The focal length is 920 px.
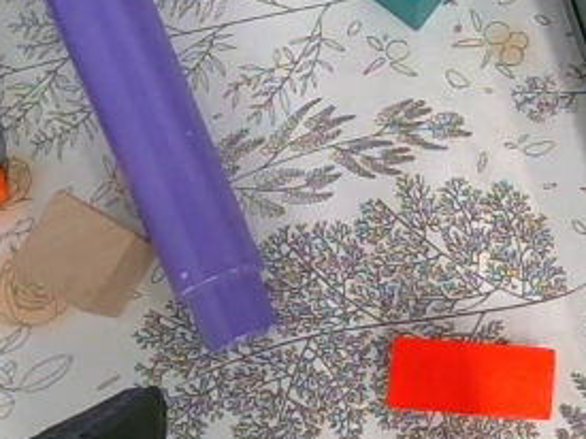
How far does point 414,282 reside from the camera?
32.2 centimetres

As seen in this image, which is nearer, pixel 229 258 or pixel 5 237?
pixel 229 258

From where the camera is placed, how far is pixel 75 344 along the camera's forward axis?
1.102ft

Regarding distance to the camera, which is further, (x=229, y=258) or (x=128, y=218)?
(x=128, y=218)

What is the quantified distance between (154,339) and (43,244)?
0.05m

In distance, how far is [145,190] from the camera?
0.32 meters

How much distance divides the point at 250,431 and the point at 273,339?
0.03m

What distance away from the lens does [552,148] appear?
1.062ft

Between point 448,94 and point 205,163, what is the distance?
0.09m

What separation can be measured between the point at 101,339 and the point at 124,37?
0.10 meters

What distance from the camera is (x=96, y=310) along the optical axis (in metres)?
0.32

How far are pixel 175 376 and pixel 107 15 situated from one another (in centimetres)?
12.3

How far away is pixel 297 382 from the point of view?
1.055ft

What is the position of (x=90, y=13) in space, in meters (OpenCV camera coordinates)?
(-0.065, -0.067, 0.322)

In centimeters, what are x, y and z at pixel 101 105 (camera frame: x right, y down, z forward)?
(-6.2, -3.7, 32.3)

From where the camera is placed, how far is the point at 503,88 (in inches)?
13.00

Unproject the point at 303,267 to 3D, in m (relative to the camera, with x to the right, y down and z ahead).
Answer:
(0.005, 0.017, 0.328)

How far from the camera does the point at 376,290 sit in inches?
12.72

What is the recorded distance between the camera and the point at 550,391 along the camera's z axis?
11.53 inches
